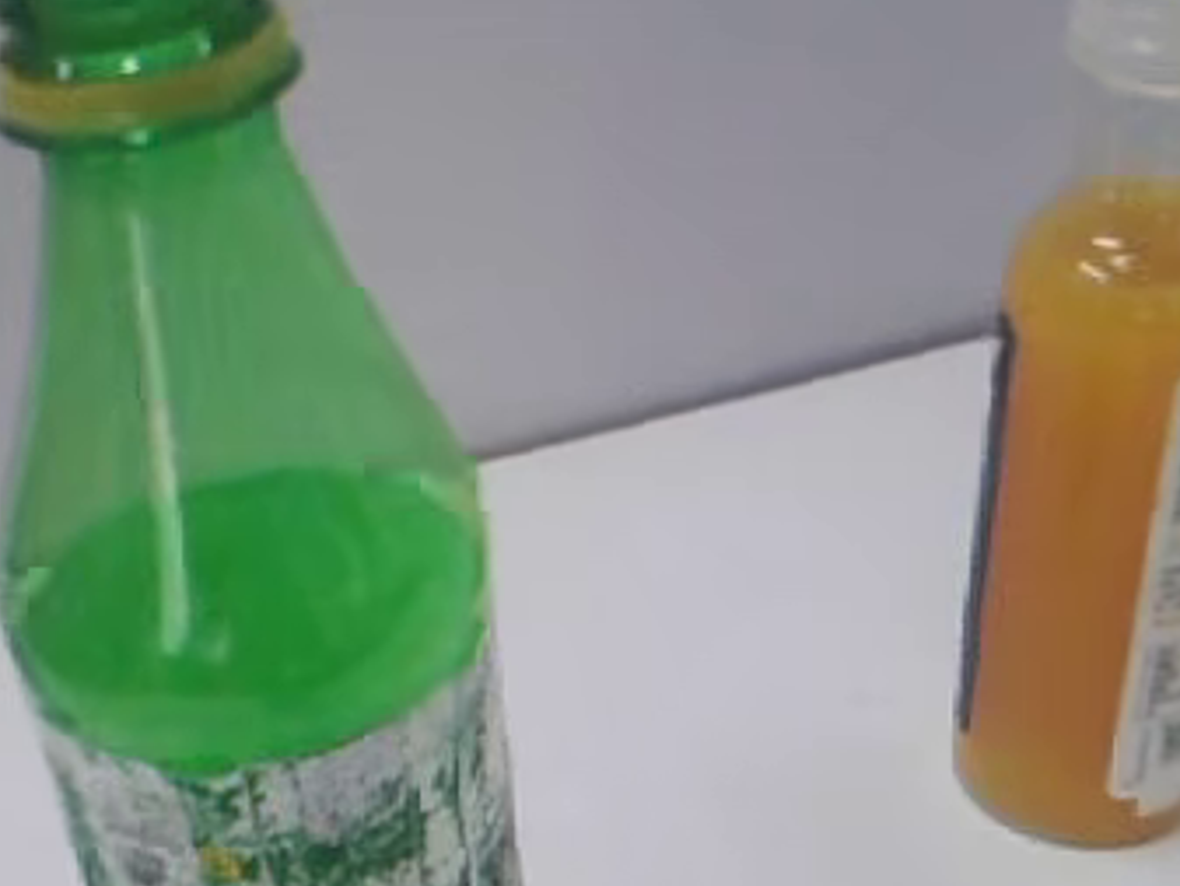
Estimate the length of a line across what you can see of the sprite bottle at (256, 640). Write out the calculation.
Real span ≈ 6.1 cm
Opposite edges: (15, 666), (492, 615)
Apparent span = sqrt((492 - 15)^2 + (666 - 615)^2) = 480 px
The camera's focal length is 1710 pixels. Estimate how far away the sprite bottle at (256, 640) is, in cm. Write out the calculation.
Distance = focal length * real span / apparent span = 1710 * 6.1 / 480 = 21.7 cm
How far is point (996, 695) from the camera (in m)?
0.38
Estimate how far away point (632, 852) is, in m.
0.40
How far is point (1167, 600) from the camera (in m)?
0.34
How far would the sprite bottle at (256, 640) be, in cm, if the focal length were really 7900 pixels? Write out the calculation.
Distance = focal length * real span / apparent span = 7900 * 6.1 / 480 = 100.4 cm
